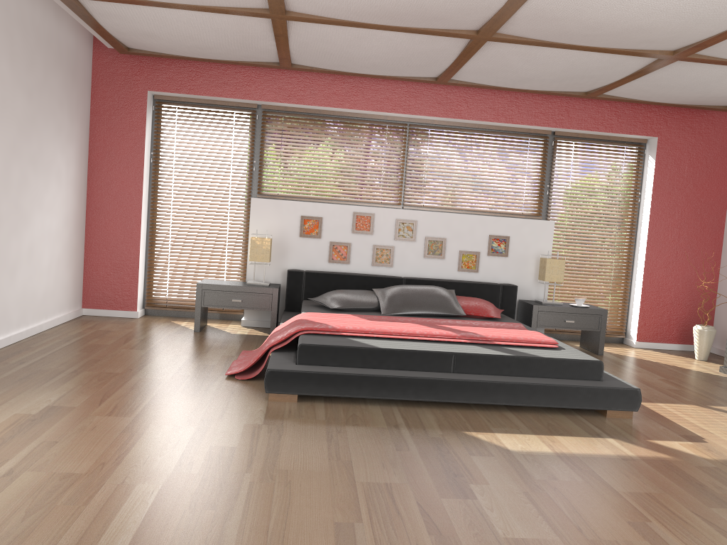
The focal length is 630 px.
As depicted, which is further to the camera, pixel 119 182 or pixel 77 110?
pixel 119 182

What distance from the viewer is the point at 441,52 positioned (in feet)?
15.5

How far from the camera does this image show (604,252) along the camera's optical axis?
253 inches

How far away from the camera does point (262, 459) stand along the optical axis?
266 cm

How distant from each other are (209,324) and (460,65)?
3176mm

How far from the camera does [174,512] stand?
214 centimetres

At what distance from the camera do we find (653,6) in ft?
11.3

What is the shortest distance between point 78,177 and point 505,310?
4038 millimetres

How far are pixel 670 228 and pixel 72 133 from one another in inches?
223

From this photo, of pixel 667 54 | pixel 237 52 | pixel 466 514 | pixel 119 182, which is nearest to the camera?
pixel 466 514

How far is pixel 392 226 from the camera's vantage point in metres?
5.94

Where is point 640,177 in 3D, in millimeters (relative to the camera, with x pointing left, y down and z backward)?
(-2819, -971, -6402)

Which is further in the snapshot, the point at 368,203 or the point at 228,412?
the point at 368,203

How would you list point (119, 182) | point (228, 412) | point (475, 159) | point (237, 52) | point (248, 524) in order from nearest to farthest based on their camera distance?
point (248, 524) → point (228, 412) → point (237, 52) → point (119, 182) → point (475, 159)

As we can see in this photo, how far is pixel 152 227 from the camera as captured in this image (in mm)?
6043

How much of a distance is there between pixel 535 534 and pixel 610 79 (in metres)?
4.14

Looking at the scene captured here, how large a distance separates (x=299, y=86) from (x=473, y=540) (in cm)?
470

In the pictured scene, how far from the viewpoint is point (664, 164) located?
20.4 feet

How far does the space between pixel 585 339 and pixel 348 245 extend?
7.99 ft

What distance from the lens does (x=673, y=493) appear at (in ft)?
8.60

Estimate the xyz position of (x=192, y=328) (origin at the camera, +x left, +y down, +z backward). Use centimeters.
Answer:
(152, 50, -560)

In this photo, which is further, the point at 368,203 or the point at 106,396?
the point at 368,203

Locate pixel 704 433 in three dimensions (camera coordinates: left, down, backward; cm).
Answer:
(-191, 90, -353)
